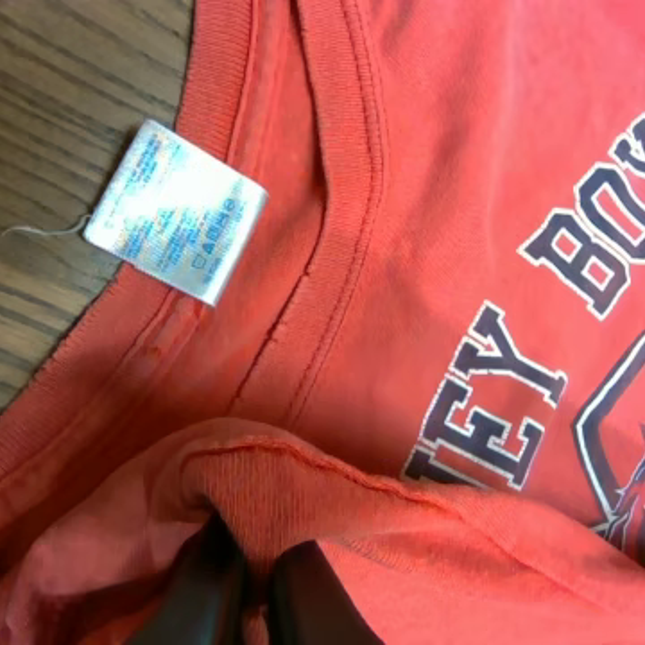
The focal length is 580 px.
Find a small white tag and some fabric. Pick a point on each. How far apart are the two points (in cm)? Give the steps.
Small white tag: at (180, 205), depth ≈ 14.3 cm
Fabric: at (518, 316), depth ≈ 18.3 cm
Difference across the image ≈ 10.5 cm
Depth difference = 18.3 - 14.3 = 4.0 cm
Total distance = √(difference across the image² + depth difference²) = √(10.5² + 4.0²) = 11.2 cm
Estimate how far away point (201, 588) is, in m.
0.06
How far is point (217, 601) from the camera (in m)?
0.06
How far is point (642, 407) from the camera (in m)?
0.21
